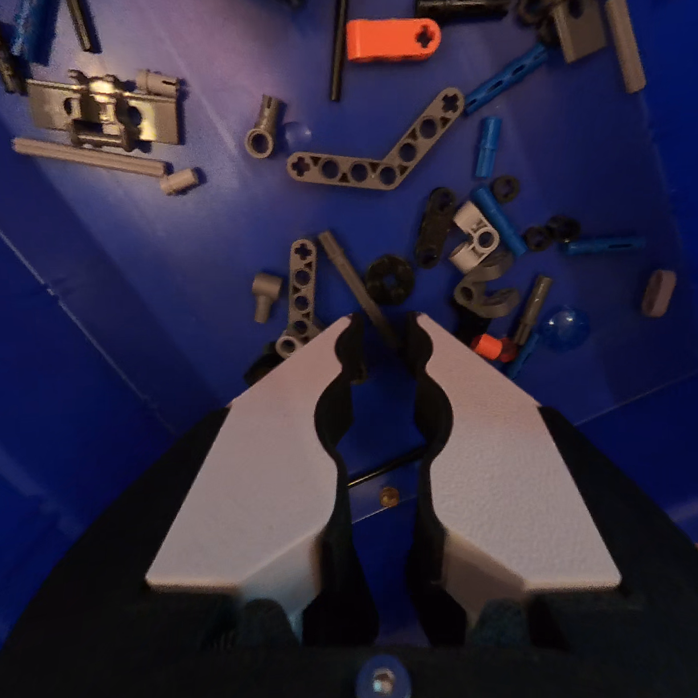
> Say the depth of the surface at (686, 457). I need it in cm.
13.0
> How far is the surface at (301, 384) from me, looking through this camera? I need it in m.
0.102
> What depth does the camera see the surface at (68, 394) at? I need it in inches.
5.7
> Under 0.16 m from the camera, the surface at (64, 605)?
Yes.
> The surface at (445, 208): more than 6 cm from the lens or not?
Yes.
